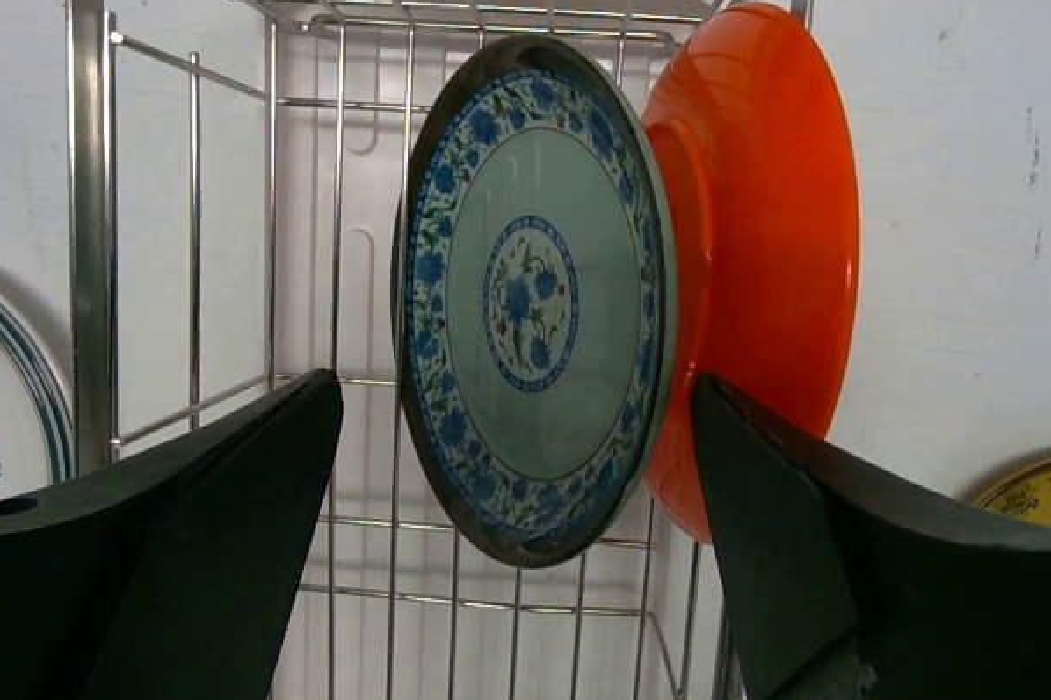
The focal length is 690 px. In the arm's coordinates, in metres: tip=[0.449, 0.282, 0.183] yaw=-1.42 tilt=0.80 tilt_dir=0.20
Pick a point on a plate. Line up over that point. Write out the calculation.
Plate: pixel (540, 254)
Spot straight below the gripper: (532, 355)
Gap right in the picture ≈ 0.002 m
Gap up in the picture ≈ 0.029 m
Picture right, in the arm's axes = (cos(yaw), sin(yaw)) = (cos(-1.42), sin(-1.42)) = (0.150, -0.989)
Picture up, in the arm's axes = (-sin(yaw), cos(yaw)) = (0.989, 0.150)
Move = gap right × picture right + gap up × picture up = 0.002 × (0.150, -0.989) + 0.029 × (0.989, 0.150) = (0.029, 0.002) m
New position = tip + move = (0.449, 0.282) + (0.029, 0.002) = (0.478, 0.284) m
Distance to move = √(0.029² + 0.002²) = 0.029 m
Lined up already (within 0.02 m)? 0.029 ≥ 0.02, so no
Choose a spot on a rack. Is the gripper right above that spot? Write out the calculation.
Rack: pixel (389, 25)
Spot straight below the gripper: (532, 355)
Gap right in the picture ≈ -0.067 m
Gap up in the picture ≈ 0.123 m
Picture right, in the arm's axes = (cos(yaw), sin(yaw)) = (cos(-1.42), sin(-1.42)) = (0.150, -0.989)
Picture up, in the arm's axes = (-sin(yaw), cos(yaw)) = (0.989, 0.150)
Move = gap right × picture right + gap up × picture up = -0.067 × (0.150, -0.989) + 0.123 × (0.989, 0.150) = (0.112, 0.085) m
New position = tip + move = (0.449, 0.282) + (0.112, 0.085) = (0.561, 0.367) m
Distance to move = √(0.112² + 0.085²) = 0.141 m
Lined up (within 0.02 m)? 0.141 ≥ 0.02, so no
